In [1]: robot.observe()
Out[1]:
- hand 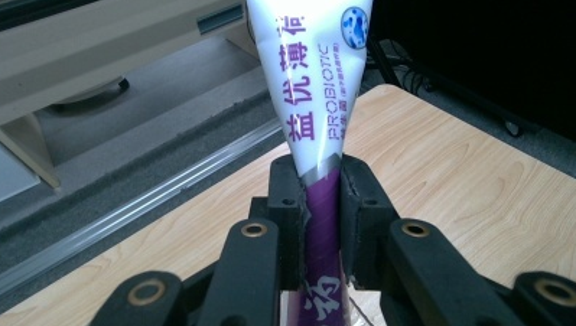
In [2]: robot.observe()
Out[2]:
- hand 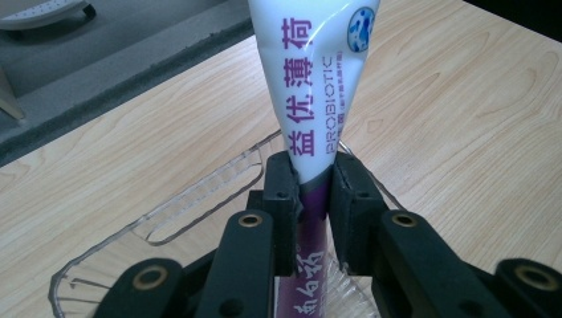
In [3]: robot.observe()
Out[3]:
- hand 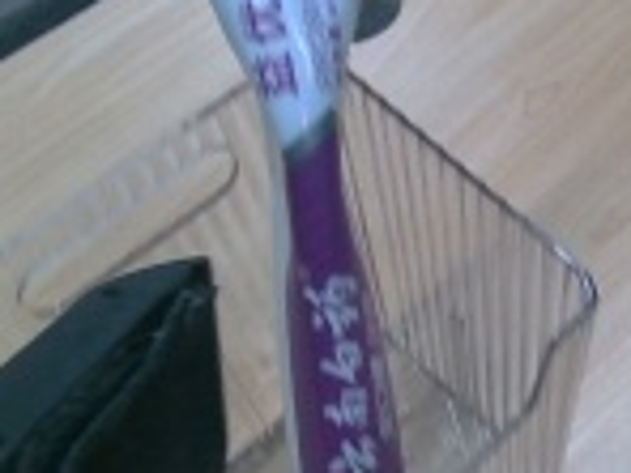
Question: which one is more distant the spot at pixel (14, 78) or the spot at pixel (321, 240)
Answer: spot at pixel (14, 78)

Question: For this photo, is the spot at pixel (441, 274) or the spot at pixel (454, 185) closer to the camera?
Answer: spot at pixel (454, 185)

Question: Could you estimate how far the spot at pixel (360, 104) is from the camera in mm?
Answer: 210

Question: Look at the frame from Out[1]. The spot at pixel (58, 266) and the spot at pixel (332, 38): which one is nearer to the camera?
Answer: spot at pixel (332, 38)

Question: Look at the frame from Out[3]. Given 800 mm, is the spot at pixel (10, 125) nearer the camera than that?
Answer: Yes

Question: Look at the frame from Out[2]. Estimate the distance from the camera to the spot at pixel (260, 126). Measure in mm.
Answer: 268

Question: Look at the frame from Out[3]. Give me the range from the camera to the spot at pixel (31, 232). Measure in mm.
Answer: 195

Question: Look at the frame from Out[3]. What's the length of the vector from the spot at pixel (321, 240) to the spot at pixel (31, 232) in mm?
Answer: 56

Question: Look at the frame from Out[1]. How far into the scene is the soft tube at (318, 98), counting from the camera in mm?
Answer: 93

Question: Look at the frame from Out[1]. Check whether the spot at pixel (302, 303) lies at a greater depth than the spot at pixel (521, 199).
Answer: No

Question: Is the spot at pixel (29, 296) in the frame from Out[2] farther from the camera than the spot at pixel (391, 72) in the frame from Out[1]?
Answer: No

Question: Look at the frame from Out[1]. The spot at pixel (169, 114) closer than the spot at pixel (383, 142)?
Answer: No

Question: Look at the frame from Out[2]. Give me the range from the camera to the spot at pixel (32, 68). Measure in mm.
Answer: 1298

